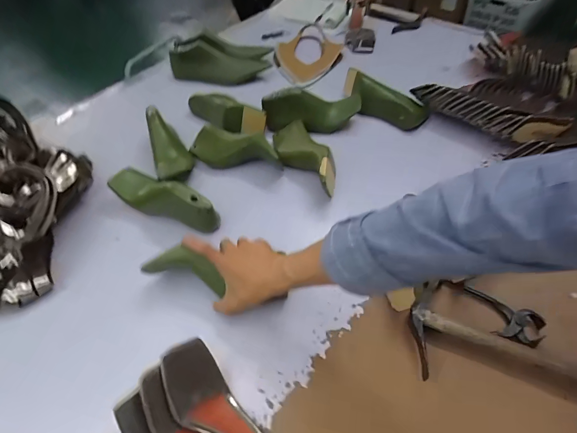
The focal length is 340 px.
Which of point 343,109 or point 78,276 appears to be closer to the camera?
point 78,276

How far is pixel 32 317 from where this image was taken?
54.9cm

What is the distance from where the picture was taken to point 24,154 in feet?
1.823

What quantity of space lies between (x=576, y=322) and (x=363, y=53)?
0.792 m

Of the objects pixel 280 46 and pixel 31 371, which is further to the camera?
pixel 280 46

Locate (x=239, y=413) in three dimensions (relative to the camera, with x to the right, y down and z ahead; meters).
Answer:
(-0.059, 0.241, 0.413)

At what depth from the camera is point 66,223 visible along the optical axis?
617 millimetres

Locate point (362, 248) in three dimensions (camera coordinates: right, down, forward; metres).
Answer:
(0.070, 0.030, 0.318)

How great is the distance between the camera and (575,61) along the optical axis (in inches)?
27.69

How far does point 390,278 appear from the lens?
1.052 ft

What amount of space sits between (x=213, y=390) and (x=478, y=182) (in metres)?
0.375

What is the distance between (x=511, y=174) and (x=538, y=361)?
1.001 feet

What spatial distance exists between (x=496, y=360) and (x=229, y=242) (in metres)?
0.395

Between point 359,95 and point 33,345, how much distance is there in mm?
760

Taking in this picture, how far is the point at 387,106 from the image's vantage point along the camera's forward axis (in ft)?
2.517

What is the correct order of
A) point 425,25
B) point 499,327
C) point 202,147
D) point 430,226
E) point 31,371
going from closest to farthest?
point 430,226
point 499,327
point 31,371
point 202,147
point 425,25

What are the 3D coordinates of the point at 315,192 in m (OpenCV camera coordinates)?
(0.054, -0.048, 0.681)

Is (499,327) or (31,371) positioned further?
(31,371)

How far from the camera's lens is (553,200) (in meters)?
0.215

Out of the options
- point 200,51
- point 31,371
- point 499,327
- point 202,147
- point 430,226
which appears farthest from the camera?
point 200,51

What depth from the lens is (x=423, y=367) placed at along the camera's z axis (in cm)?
42.7

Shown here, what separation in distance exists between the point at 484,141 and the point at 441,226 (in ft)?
1.751

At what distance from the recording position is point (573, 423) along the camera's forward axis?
0.399 metres
